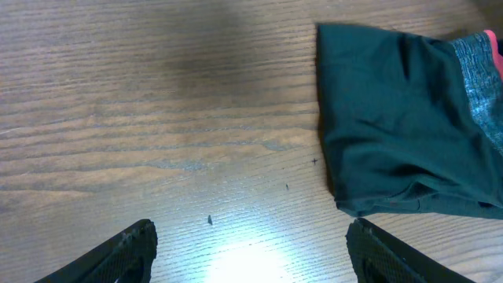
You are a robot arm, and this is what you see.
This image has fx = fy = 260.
Measured left/right from the fingertips, the black garment at x=414, y=160 sits 16.2 cm right.
In the pointing direction, the distance still to close between the jaws and the black garment at x=414, y=160 is 15.0 cm.
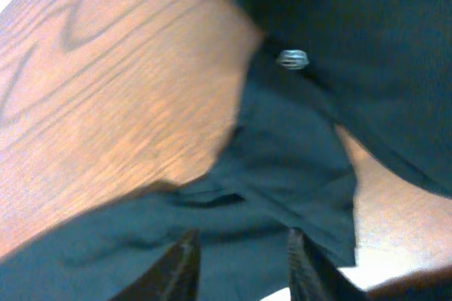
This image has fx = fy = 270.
Measured left/right from the fingertips, the black garment at x=406, y=79 sits 11.3 cm right.
In the pointing direction, the distance still to close between the jaws and the black garment at x=406, y=79 is 12.1 cm.
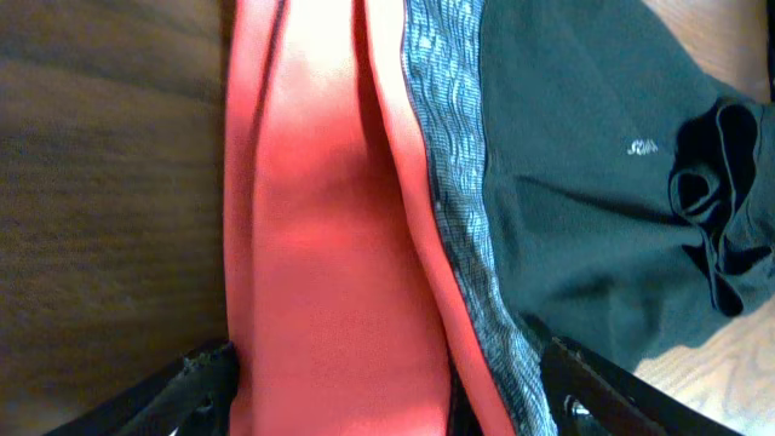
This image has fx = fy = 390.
Measured left/right from the fingertips, the black garment at x=596, y=86 sits 9.5 cm right.
In the pointing direction, the distance still to close between the jaws and the black garment at x=596, y=86 is 11.7 cm.
